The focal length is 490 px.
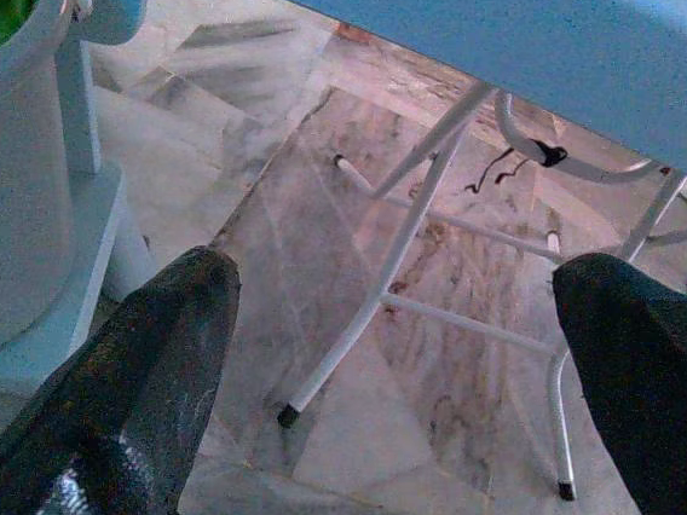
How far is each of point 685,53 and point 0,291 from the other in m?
0.461

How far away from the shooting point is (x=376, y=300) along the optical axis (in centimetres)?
76.1

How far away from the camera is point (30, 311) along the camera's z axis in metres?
0.453

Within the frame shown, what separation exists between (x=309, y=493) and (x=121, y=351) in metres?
0.747

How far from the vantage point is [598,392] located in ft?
0.279

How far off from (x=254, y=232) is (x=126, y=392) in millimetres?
895

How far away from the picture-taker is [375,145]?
1174mm

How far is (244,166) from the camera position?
1.025 m

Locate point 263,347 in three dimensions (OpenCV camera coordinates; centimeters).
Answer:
(-13.4, 15.0, 83.0)

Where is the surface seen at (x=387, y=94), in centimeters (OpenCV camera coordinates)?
(11.9, -43.9, 130.0)

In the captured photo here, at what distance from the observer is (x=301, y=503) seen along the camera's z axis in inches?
28.54

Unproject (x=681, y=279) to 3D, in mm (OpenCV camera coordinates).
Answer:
(864, 57, 1222)

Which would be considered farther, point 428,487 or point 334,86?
point 334,86

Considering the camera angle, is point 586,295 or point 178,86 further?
point 178,86

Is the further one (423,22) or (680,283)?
(680,283)

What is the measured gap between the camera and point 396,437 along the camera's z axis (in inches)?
32.02

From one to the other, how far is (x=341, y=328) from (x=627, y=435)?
0.815 m

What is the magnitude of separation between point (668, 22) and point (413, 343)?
0.809 metres

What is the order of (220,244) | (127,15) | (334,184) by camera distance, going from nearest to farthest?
(127,15)
(220,244)
(334,184)

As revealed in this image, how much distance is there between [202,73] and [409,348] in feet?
2.601

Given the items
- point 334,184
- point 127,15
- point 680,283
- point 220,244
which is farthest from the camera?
point 680,283

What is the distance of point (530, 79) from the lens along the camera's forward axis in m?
0.161

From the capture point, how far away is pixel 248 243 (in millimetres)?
925
